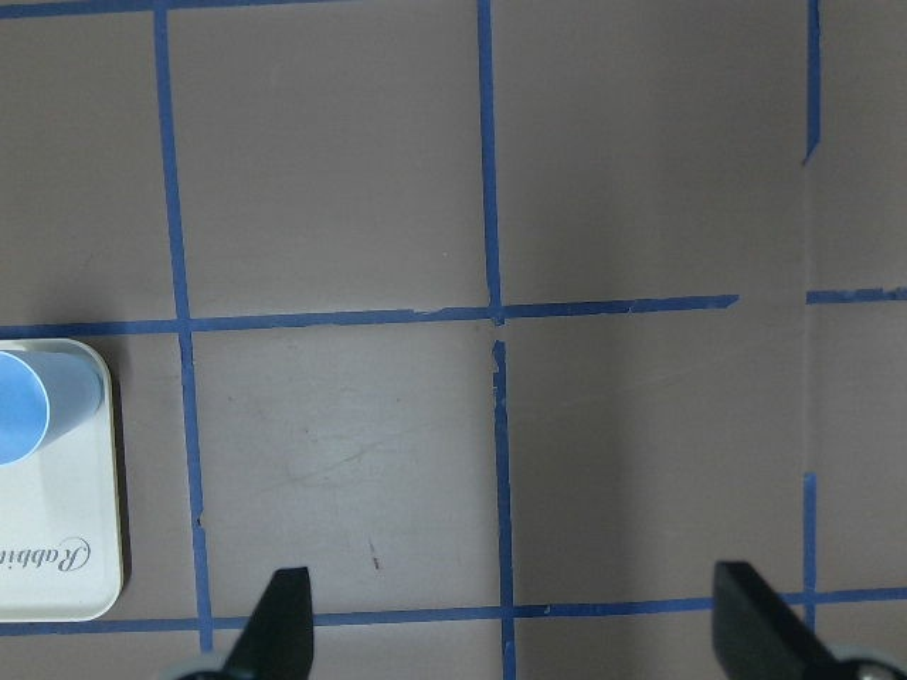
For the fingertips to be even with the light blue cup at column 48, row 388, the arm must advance 10.5 in.
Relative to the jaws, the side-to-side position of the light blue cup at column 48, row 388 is 11.1 in left.
